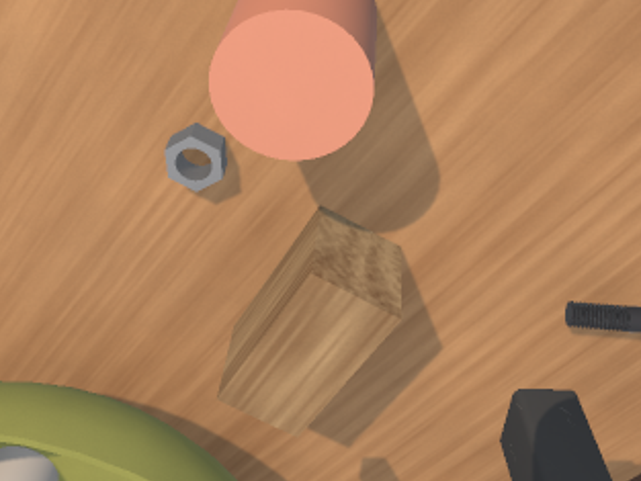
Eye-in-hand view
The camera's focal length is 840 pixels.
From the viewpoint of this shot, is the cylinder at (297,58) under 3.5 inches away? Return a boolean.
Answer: false
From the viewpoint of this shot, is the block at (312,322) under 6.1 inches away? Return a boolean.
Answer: false
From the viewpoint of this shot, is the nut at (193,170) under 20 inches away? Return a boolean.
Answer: true
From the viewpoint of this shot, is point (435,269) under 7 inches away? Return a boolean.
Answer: false
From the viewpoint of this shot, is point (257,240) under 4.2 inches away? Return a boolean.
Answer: false
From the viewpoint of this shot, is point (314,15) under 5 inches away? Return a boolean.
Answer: false
